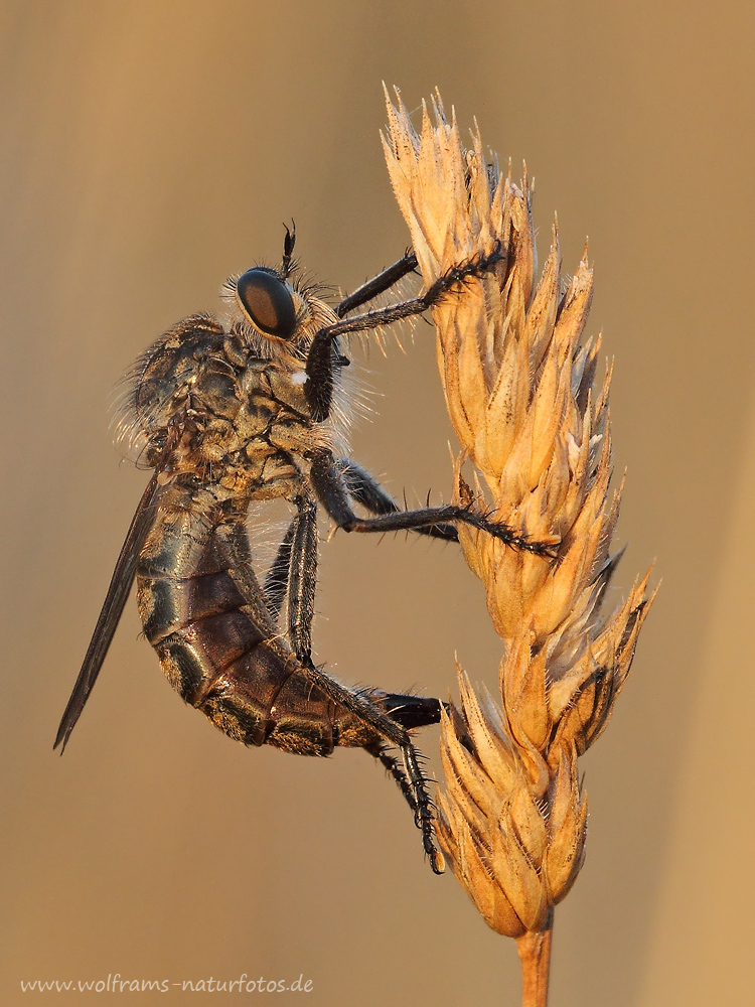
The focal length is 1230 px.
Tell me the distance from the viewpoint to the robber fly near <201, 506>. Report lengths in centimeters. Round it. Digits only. 3
